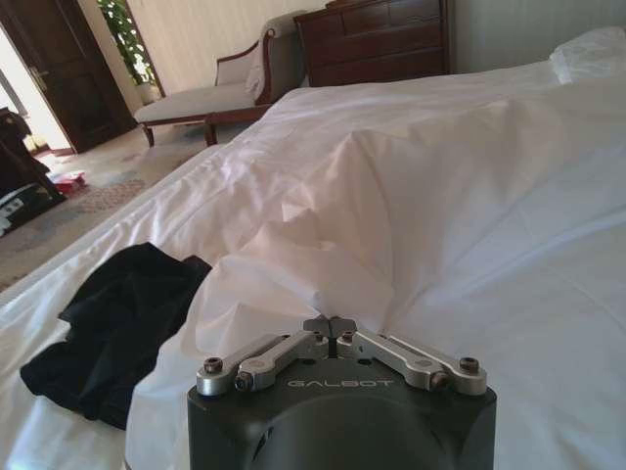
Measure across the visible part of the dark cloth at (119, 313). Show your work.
Actual size ≈ 27.2 cm
Endpoints: (67, 408), (156, 249)
Size in the image = √((156 - 67)² + (408 - 249)²) = 182 px
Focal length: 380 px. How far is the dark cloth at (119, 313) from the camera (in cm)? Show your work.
Depth = focal length × actual size / size in the image = 380 × 27.2 / 182 = 56.8 cm
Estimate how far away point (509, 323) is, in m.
0.360
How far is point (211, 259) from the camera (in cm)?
76.1
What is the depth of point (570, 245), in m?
0.404
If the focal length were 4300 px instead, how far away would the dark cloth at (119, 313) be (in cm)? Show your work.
Depth = focal length × actual size / size in the image = 4300 × 27.2 / 182 = 642.6 cm
